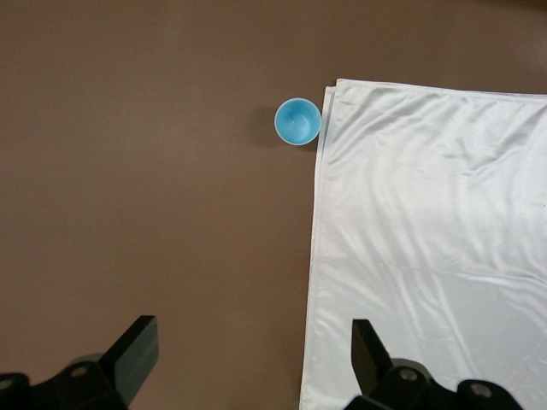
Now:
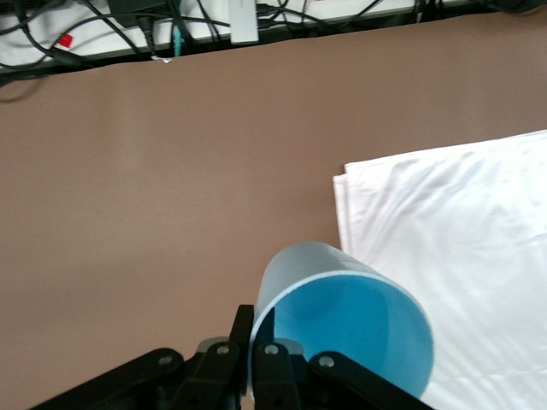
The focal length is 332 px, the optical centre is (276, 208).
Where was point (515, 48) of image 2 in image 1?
[496, 20]
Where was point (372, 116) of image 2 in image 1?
[368, 46]
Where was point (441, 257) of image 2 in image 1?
[389, 170]
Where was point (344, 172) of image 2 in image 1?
[335, 84]
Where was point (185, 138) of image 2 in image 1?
[219, 26]
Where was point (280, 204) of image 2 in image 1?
[280, 97]
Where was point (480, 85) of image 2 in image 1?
[459, 44]
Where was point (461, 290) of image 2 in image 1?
[397, 199]
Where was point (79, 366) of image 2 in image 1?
[101, 182]
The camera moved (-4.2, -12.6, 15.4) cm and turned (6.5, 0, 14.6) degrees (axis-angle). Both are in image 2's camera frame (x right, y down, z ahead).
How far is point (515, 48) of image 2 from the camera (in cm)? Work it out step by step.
In image 1: (496, 20)
Lens distortion: small
With the camera's turn undone = (496, 20) rotated by (-6.5, 0, -14.6) degrees = (436, 22)
Shift in x = 436 - 515 = -79 px
Pixels from centre = 436 - 276 = 160 px
Depth = (focal length * move right - pixels from centre * move ahead) / shift = (332 * (-4.2) - 160 * 15.4) / (-79) = (-1394.4 - 2464) / (-79) = -3858.4 / (-79) = 48.8 cm
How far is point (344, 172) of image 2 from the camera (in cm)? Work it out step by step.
In image 1: (335, 84)
Lens distortion: small
With the camera's turn undone = (335, 84) rotated by (-6.5, 0, -14.6) degrees = (306, 115)
Shift in y = 115 - 172 = -57 px
Pixels from centre = 115 - 208 = -93 px
Depth = (focal length * move down - pixels from centre * move ahead) / shift = (332 * (-12.6) - (-93) * 15.4) / (-57) = (-4183.2 - (-1432.2)) / (-57) = -2751 / (-57) = 48.3 cm
